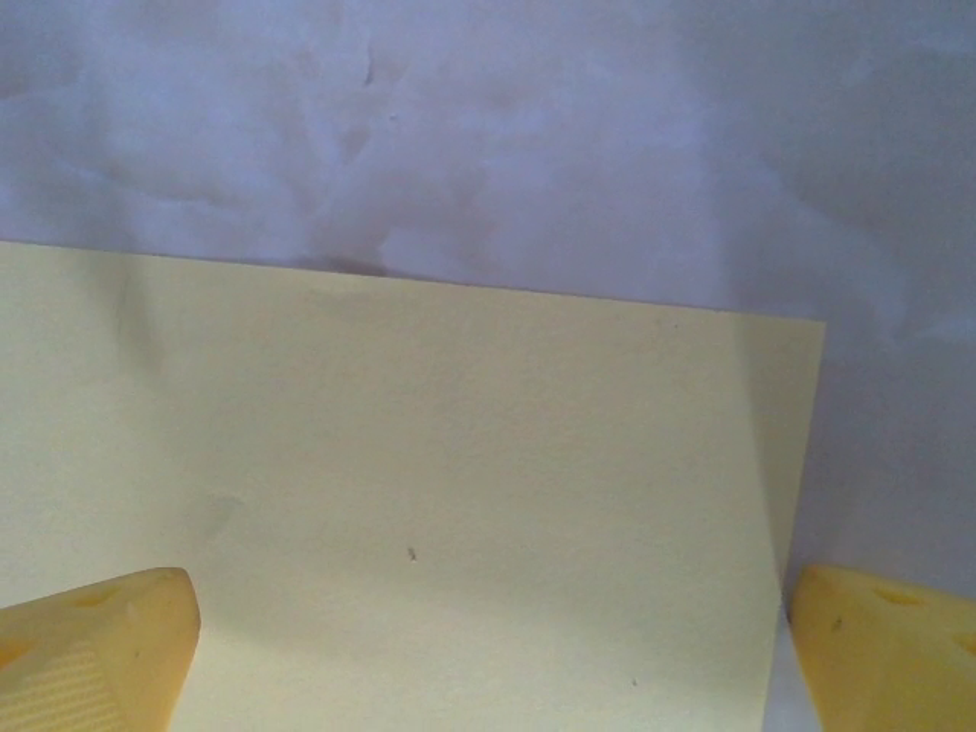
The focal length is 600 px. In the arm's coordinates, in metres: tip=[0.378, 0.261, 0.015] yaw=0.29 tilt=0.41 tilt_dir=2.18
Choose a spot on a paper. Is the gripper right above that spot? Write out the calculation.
Paper: at (459, 459)
Going straight down, the gripper lands at: (496, 585)
Gap right in the image ~ -0.006 m
Gap up in the image ~ 0.021 m
Image right, in the arm's axes = (cos(yaw), sin(yaw)) = (cos(0.29), sin(0.29)) = (0.958, 0.286)
Image up, in the arm's axes = (-sin(yaw), cos(yaw)) = (-0.286, 0.958)
Move = gap right * image right + gap up * image up = -0.006 * (0.958, 0.286) + 0.021 * (-0.286, 0.958) = (-0.012, 0.018) m
New position = tip + move = (0.378, 0.261) + (-0.012, 0.018) = (0.366, 0.279) m
Distance to move = sqrt((-0.012)**2 + 0.018**2) = 0.022 m
Lined up (within 0.02 m)? 0.022 >= 0.02, so no
